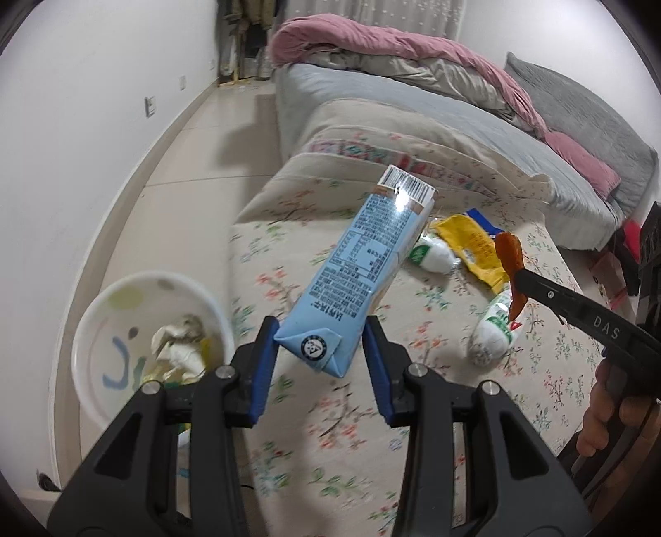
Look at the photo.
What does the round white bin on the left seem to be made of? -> Plastic
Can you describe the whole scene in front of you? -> You are in a bedroom, holding a light blue carton between two gripper fingers above a surface covered with a floral cloth. More packaging lies on the cloth, a white bin with some rubbish in it stands on the left, and a second gripper is on the right with a hand beside it. Behind the cloth is a bed with pink and grey bedding.
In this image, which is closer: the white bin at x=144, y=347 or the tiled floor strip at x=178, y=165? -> white bin
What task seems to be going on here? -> You seem to be picking up empty packaging and putting it in the bin.
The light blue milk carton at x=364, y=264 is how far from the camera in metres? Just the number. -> 0.113
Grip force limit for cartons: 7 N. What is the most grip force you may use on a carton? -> You may use at most 7 N of grip force on a carton.
